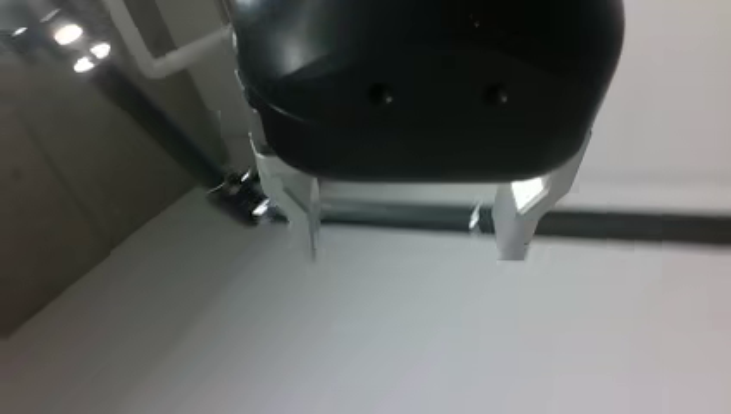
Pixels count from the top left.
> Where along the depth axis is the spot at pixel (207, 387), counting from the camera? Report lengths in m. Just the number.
1.23
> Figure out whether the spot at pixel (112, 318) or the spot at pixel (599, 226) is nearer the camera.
spot at pixel (599, 226)
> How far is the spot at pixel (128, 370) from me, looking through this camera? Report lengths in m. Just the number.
1.37
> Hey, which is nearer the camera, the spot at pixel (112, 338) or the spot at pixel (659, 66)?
spot at pixel (659, 66)
